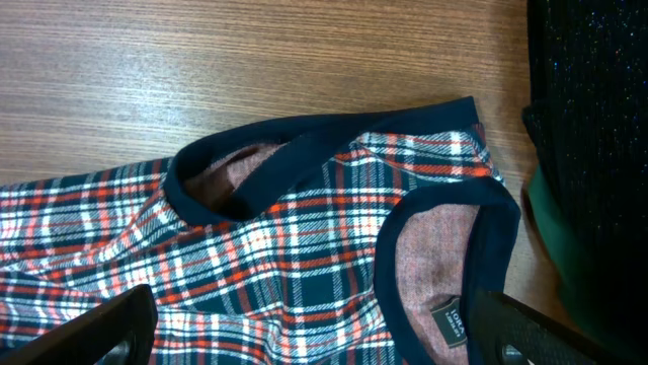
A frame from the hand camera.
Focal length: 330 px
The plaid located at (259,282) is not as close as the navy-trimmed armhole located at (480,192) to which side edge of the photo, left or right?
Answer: Right
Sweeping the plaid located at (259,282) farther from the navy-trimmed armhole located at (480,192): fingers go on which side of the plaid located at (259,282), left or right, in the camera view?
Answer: Right
